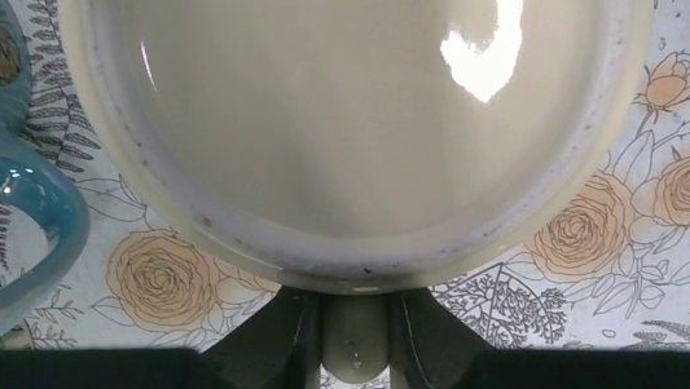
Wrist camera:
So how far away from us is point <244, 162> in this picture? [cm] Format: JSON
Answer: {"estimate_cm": 10.1}
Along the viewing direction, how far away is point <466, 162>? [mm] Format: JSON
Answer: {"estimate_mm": 100}
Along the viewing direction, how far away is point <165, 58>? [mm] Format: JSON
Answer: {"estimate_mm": 97}
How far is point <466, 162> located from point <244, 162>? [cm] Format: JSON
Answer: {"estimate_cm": 4.0}
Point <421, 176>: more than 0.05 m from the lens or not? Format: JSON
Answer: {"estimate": true}
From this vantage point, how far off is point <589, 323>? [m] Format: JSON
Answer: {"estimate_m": 0.203}
